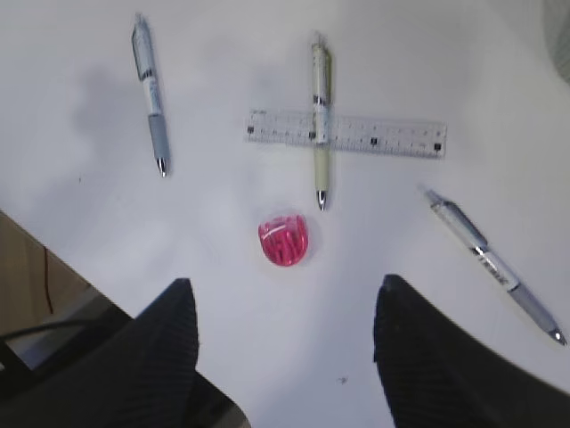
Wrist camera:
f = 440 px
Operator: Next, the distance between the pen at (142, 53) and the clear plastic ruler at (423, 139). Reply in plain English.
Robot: The estimated distance from the clear plastic ruler at (423, 139) to the pen at (142, 53) is 251 mm.
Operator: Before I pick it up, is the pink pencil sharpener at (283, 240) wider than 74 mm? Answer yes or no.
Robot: No
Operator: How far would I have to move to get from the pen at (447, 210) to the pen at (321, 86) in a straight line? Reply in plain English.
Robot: The vector from the pen at (447, 210) to the pen at (321, 86) has a length of 140 mm.
